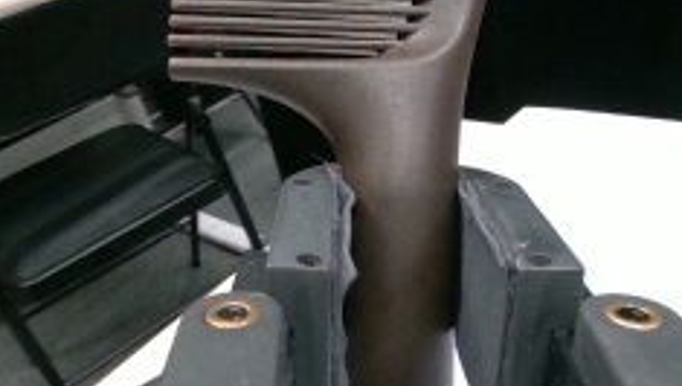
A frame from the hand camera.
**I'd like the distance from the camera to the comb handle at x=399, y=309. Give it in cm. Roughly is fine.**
I'd say 9 cm.

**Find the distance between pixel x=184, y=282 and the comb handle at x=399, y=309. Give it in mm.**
Roughly 1528 mm in a straight line.

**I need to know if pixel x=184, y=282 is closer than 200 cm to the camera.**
Yes.

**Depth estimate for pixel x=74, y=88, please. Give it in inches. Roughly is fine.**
About 37 in.

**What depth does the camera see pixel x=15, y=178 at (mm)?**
That's 1210 mm.

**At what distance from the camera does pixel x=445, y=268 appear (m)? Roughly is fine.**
Roughly 0.10 m.

